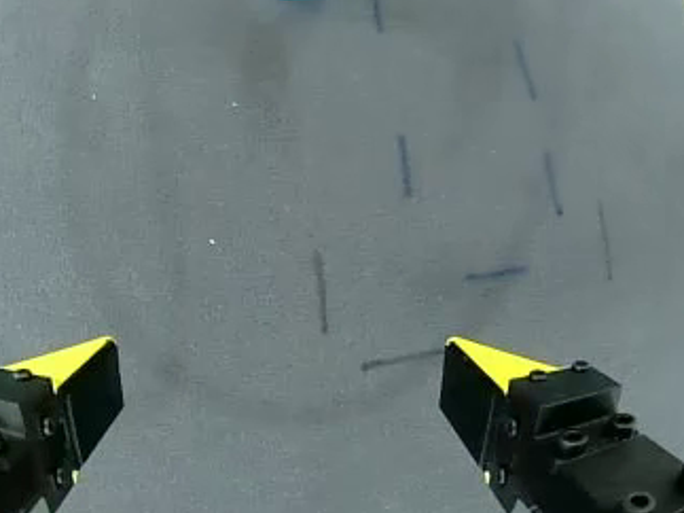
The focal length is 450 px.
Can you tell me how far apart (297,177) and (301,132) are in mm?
22

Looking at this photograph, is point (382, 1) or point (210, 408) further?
point (382, 1)

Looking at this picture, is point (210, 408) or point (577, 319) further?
point (577, 319)

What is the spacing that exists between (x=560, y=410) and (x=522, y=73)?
0.682 feet

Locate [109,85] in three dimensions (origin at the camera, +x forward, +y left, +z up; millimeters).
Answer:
(196, 120, 86)

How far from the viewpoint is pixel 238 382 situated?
19.6cm

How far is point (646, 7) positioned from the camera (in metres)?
0.240

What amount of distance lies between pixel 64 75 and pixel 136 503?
23.0 cm

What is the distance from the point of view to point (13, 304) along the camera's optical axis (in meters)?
0.184

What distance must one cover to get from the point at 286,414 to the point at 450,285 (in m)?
0.096

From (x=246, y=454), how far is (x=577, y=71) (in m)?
0.275

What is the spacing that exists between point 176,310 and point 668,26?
0.383m

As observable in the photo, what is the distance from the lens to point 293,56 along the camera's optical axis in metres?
0.208

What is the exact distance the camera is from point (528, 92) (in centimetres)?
22.1

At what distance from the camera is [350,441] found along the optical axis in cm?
20.0

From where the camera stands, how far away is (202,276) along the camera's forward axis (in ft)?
0.646

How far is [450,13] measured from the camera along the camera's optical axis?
21.9cm

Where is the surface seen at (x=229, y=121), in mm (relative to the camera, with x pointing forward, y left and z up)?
(202, 53, 64)

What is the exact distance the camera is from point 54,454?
0.218 ft

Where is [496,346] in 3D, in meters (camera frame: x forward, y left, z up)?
(0.210, -0.076, -0.046)
